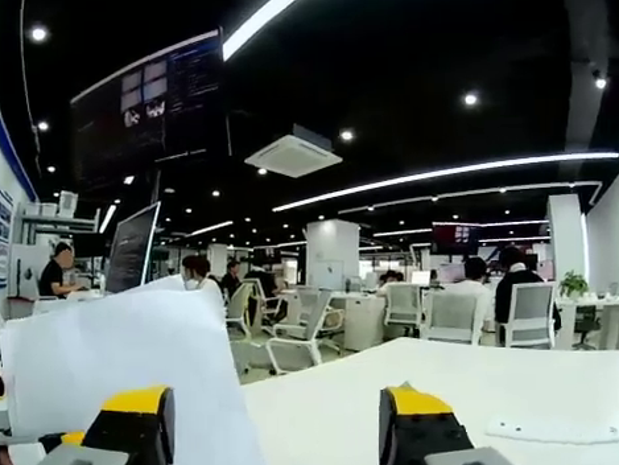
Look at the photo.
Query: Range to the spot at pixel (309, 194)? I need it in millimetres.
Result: 4918 millimetres
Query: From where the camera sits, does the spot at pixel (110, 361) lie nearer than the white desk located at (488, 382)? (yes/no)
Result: yes
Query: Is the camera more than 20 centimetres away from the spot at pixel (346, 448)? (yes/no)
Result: yes
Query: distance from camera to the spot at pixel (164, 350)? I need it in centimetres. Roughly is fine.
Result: 19 centimetres
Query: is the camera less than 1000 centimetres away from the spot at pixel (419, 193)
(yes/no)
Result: yes
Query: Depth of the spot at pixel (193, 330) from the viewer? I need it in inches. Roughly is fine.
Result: 8 inches
